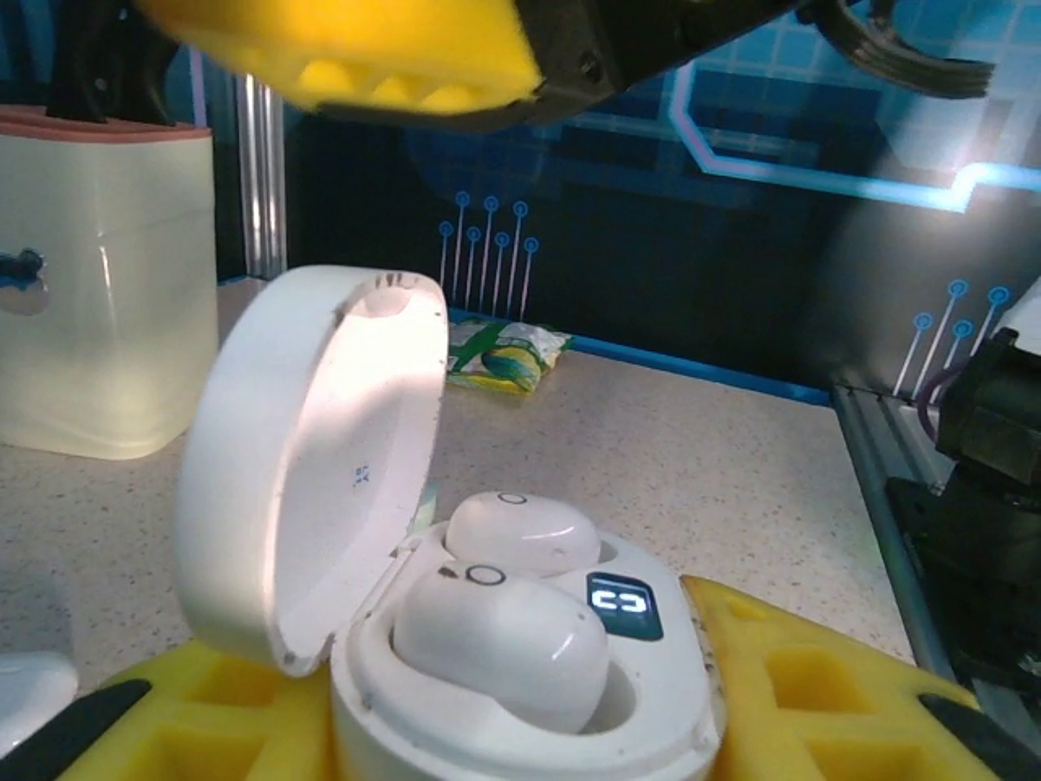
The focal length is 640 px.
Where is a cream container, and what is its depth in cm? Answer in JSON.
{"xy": [98, 293], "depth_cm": 36.0}
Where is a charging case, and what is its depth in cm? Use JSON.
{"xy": [537, 741], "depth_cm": 5.0}
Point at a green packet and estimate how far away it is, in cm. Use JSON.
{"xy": [506, 352], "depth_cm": 58.0}
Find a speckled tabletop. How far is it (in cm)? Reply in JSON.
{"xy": [716, 472], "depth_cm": 48.8}
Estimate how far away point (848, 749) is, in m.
0.053
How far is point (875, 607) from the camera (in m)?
0.365
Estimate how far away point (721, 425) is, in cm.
56.5
